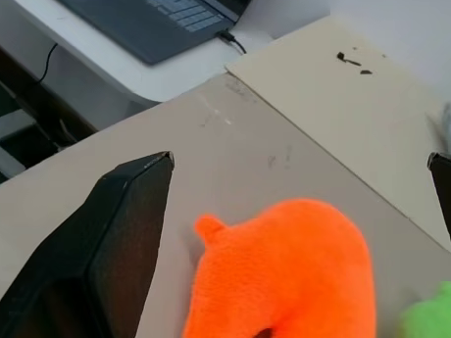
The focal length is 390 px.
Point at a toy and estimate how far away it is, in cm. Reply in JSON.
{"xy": [287, 282], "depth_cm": 18.2}
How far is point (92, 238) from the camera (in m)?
0.06
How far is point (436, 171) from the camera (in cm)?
10.1
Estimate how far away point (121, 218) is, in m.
0.07
